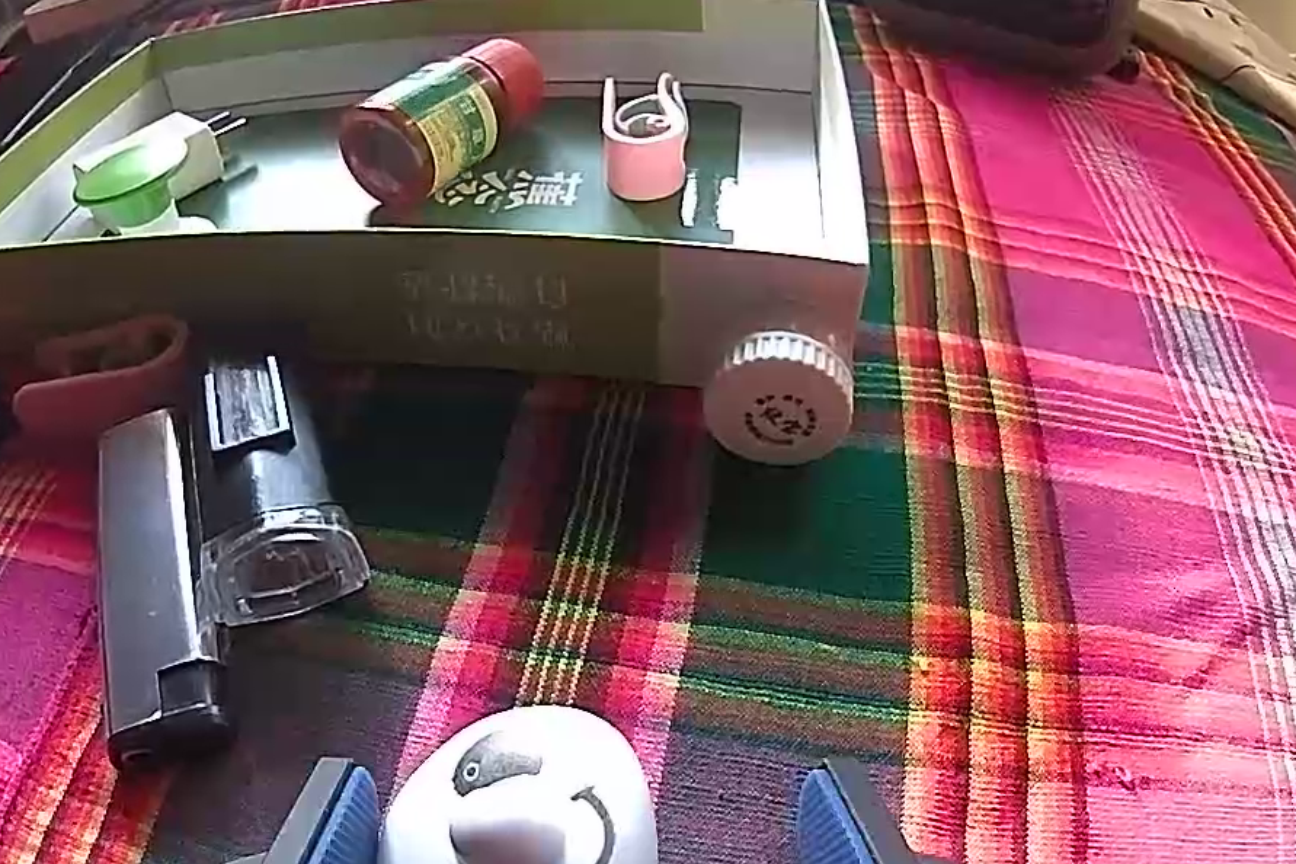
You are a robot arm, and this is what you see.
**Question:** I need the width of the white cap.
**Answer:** 2.6 cm

